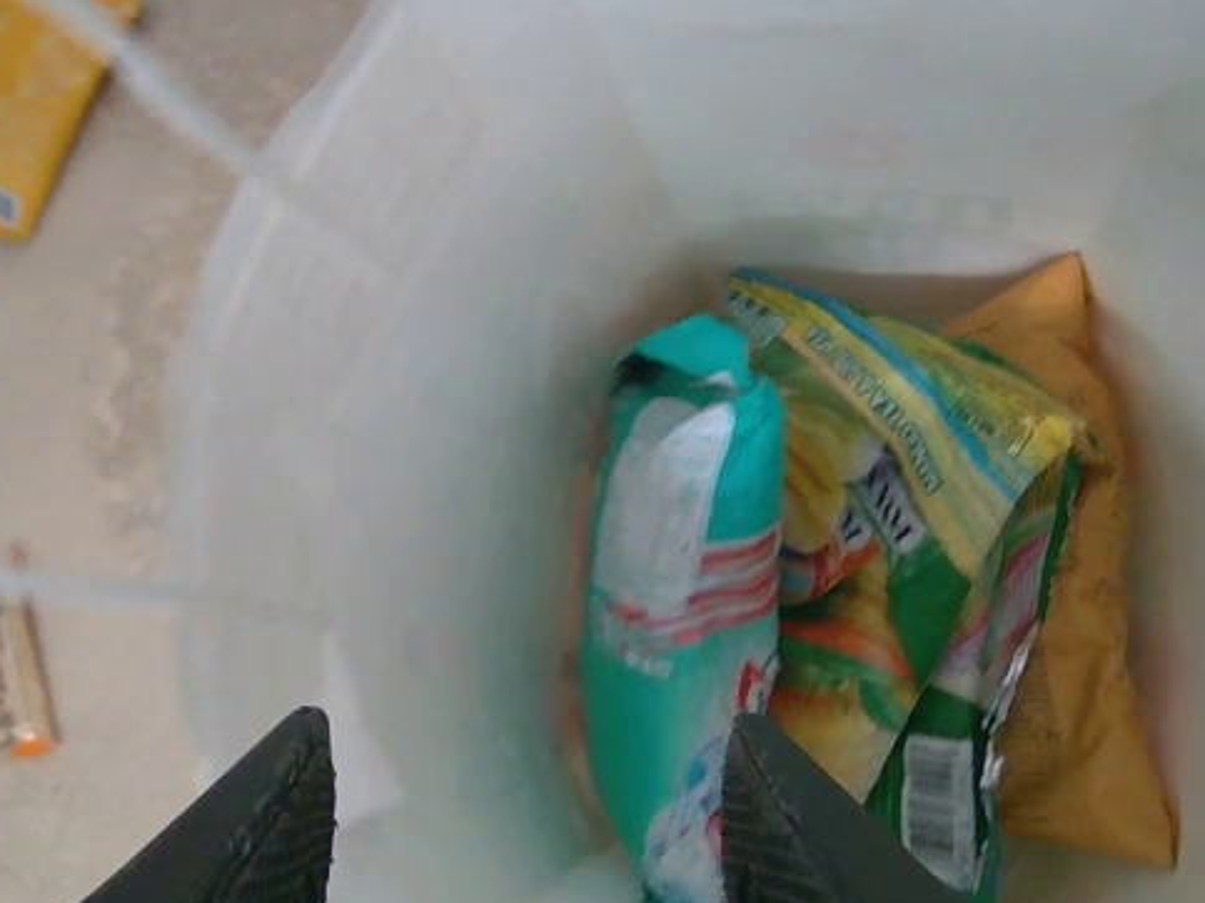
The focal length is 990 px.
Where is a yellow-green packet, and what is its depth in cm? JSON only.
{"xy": [879, 487], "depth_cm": 25.3}
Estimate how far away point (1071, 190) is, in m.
0.23
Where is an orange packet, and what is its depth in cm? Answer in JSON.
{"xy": [1088, 714], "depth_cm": 23.9}
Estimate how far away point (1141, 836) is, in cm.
22.6
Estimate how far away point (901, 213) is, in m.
0.27
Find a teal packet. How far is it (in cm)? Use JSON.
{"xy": [677, 587], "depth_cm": 23.5}
